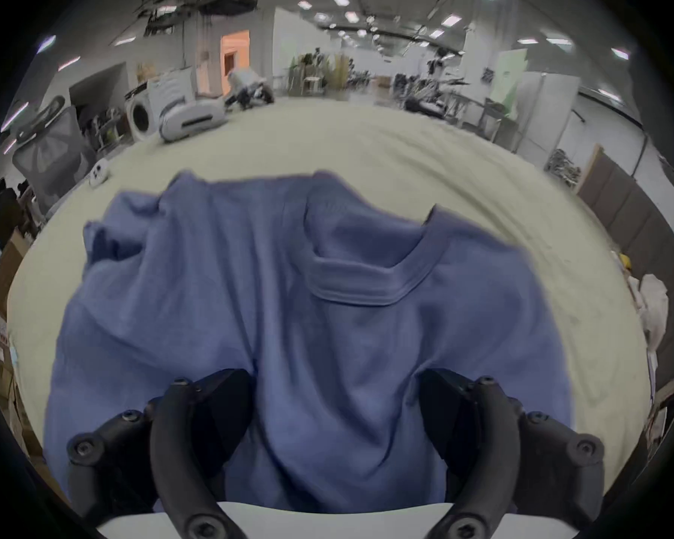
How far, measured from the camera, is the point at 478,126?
3.156 m

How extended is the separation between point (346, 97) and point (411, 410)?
5733mm

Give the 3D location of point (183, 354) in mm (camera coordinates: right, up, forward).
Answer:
(-105, -57, 112)

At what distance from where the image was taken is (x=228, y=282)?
146mm

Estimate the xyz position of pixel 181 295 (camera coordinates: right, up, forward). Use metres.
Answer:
(-0.121, -0.020, 0.136)

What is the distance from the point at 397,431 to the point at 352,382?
0.143 feet

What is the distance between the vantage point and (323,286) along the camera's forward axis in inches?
5.84

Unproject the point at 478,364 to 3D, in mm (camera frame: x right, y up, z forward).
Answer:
(103, -68, 122)

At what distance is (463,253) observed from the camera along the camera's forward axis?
172 millimetres

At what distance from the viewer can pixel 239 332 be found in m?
0.128

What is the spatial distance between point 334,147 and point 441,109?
13.217ft

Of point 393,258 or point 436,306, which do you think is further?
point 393,258

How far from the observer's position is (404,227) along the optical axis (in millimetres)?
175

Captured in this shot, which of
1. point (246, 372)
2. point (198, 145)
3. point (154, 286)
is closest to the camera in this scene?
point (246, 372)

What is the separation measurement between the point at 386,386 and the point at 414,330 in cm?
4.4

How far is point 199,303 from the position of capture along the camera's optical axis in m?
0.134

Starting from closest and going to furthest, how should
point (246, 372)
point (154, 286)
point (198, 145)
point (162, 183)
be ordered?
point (246, 372), point (154, 286), point (162, 183), point (198, 145)

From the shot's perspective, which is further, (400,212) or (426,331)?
(400,212)

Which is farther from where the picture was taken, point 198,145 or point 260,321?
point 198,145

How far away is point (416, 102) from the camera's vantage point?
2.740 metres

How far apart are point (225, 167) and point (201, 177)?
1.29 inches

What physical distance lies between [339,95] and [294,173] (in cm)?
567.4

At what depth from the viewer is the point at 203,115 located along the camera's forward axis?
339 millimetres
